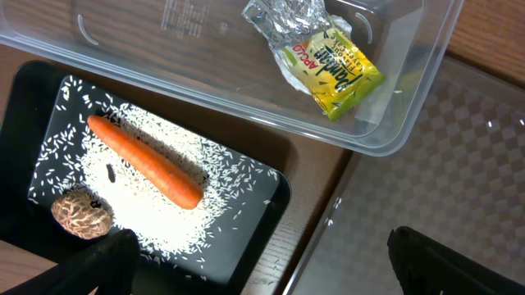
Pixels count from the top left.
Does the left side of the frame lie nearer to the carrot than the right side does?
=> yes
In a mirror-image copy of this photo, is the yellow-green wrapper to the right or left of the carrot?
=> left
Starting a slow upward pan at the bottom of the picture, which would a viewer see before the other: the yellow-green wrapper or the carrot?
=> the carrot
